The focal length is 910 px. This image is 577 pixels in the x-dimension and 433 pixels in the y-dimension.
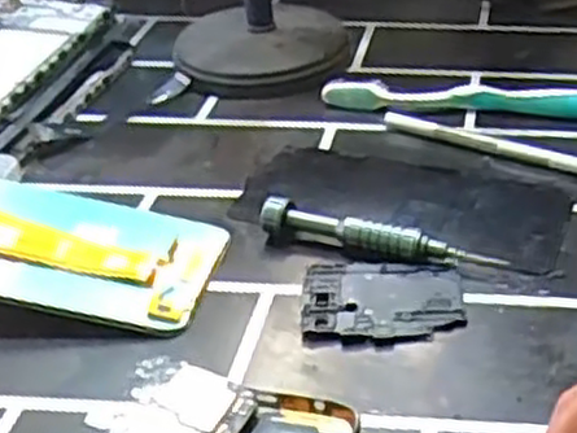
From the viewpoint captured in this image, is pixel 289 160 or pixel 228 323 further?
pixel 289 160

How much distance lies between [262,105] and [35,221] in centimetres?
15.6

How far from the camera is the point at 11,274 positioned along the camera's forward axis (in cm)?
39.2

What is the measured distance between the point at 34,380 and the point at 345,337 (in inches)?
4.60

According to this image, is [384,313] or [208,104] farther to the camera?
[208,104]

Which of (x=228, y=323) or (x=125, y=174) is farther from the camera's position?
(x=125, y=174)

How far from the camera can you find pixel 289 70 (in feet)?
1.76

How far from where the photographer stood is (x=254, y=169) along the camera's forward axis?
18.66 inches

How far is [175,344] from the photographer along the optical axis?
14.69 inches

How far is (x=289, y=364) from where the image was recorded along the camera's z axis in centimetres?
35.4

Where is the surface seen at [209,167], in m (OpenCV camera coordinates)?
(-0.038, -0.025, 0.480)

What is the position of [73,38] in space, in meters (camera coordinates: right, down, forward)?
(-0.118, -0.101, 0.547)

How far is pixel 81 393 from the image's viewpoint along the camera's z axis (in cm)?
35.6

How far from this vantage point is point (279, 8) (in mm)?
598

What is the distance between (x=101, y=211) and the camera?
431 millimetres

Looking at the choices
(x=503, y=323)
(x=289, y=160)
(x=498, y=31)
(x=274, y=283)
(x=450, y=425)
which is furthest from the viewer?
(x=498, y=31)

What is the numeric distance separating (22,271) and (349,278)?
0.13m

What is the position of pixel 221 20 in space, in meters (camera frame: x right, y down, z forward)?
(-0.039, -0.122, 0.578)

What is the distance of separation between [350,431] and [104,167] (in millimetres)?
229

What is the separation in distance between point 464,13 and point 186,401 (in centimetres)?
37.4

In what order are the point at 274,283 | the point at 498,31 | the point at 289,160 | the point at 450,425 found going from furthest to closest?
the point at 498,31, the point at 289,160, the point at 274,283, the point at 450,425

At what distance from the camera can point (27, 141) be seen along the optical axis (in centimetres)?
50.0

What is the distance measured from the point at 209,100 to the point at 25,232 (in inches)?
6.21
